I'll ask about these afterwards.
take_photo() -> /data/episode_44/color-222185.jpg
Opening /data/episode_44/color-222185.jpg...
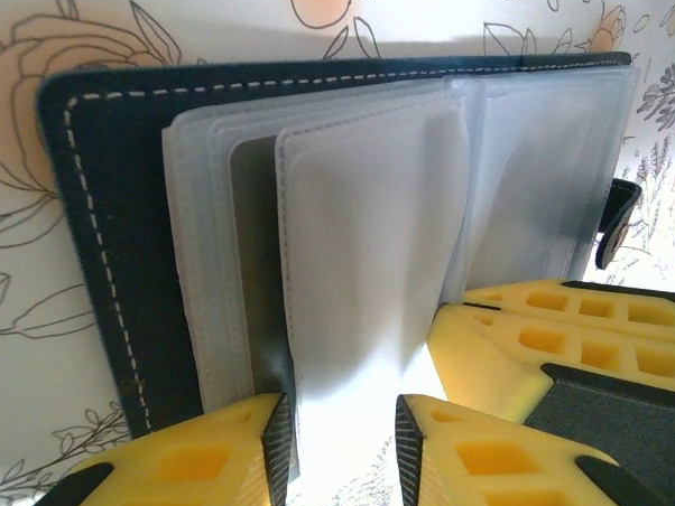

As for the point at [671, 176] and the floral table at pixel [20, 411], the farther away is the point at [671, 176].
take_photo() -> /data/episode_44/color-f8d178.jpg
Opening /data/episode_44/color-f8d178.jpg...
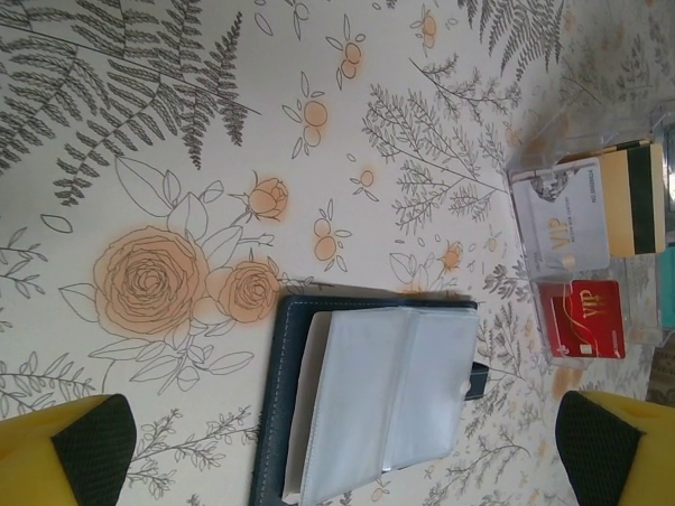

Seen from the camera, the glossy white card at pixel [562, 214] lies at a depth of 0.309 meters.
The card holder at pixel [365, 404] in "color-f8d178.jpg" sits 0.224 meters from the camera.
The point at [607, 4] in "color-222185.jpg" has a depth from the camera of 0.126 meters.
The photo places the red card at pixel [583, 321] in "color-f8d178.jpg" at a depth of 0.357 meters.
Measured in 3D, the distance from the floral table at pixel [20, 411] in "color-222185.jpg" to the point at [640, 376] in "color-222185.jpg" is 0.117 meters.
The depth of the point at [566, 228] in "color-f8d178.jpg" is 0.314 meters.
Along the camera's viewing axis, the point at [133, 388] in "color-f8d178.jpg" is 0.156 meters out.
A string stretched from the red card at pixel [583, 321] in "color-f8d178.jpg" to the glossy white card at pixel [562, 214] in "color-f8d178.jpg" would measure 0.105 meters.
